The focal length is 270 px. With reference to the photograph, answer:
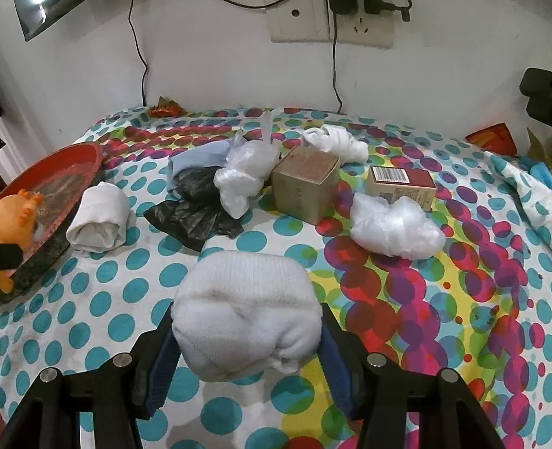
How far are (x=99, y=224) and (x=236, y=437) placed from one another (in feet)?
0.654

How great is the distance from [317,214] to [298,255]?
0.120 ft

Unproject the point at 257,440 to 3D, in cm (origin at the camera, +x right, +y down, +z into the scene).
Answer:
(-0.7, 11.8, 11.1)

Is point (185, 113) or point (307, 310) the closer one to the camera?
point (307, 310)

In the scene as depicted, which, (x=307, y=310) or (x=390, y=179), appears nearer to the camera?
(x=307, y=310)

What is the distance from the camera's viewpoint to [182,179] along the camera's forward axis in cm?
21.7

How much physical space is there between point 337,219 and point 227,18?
1.103ft

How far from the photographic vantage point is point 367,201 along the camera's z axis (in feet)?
0.619

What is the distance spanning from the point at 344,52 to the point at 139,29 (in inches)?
14.08

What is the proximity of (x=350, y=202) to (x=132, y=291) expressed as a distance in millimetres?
204

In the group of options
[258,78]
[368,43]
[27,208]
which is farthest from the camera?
[258,78]

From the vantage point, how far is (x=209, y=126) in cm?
38.3

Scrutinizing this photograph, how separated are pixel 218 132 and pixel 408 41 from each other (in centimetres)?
30.0

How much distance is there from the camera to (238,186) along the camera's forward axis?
20.2 centimetres

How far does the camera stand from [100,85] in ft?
1.476

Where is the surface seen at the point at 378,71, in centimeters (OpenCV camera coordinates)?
(14.5, -21.0, 30.3)

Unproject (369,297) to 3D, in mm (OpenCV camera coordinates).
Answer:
(65, 49, 170)

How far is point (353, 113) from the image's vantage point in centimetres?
36.3

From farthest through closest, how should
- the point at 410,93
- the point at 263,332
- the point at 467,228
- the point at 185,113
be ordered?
the point at 185,113 > the point at 410,93 > the point at 467,228 > the point at 263,332

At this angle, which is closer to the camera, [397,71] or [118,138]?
[397,71]

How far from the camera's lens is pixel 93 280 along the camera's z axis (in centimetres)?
19.6

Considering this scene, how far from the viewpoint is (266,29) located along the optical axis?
30.7 cm

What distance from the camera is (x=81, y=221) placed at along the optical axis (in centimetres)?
18.7
